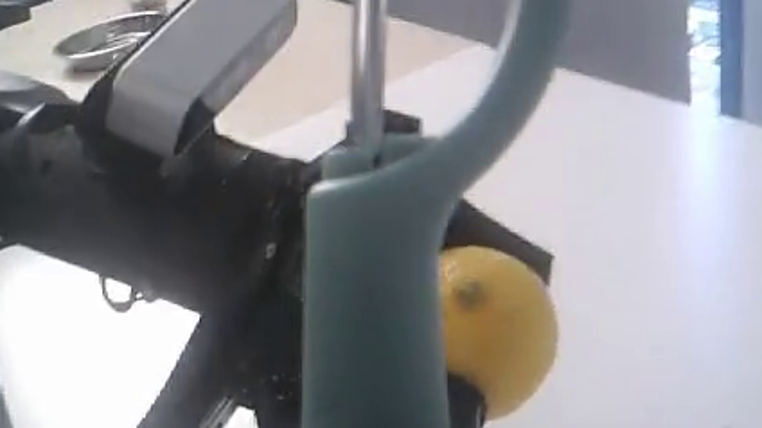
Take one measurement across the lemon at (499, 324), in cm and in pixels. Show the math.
True span ≈ 5.3 cm
Edge pixels: (495, 250), (505, 414)
Span in the image = sqrt((505 - 495)^2 + (414 - 250)^2) = 164 px
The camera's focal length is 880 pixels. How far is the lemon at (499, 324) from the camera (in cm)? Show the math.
Depth = focal length * true span / span in the image = 880 * 5.3 / 164 = 28.4 cm
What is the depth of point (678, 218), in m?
0.80
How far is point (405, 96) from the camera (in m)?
1.19
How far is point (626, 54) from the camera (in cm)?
135.2
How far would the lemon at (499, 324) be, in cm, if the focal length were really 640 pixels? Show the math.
Depth = focal length * true span / span in the image = 640 * 5.3 / 164 = 20.7 cm
